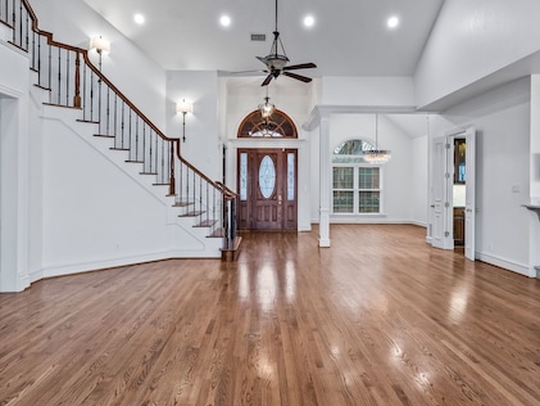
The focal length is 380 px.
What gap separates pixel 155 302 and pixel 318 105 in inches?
214

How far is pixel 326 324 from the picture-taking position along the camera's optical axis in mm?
3560

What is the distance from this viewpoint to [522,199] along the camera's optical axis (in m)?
5.60

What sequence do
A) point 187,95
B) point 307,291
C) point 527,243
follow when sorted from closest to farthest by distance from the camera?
point 307,291, point 527,243, point 187,95

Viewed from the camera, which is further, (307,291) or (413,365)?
(307,291)

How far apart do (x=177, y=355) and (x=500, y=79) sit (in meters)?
5.62

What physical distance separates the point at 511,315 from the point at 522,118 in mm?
3144

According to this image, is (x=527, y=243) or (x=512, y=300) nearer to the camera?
(x=512, y=300)

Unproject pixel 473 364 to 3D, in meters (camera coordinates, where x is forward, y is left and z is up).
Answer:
(2.79, -1.47, -1.15)

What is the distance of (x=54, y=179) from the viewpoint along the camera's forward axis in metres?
5.11

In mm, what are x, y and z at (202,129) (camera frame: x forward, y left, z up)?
(8106, 1484, 1623)

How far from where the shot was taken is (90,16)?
21.8 ft

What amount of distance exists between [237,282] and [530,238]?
13.9ft

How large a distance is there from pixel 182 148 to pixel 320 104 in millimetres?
3108

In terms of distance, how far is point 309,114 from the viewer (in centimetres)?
966

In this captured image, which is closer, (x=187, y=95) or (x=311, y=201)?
(x=187, y=95)

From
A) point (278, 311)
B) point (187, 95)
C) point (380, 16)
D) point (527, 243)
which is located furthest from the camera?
point (187, 95)

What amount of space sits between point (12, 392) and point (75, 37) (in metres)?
6.04

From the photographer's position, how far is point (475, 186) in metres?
6.65

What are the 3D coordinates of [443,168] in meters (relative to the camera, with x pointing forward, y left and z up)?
(7.88, -3.63, 0.73)

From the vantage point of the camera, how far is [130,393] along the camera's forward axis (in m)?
2.37

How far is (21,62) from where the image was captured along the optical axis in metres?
4.34

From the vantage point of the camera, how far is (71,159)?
5.22 m
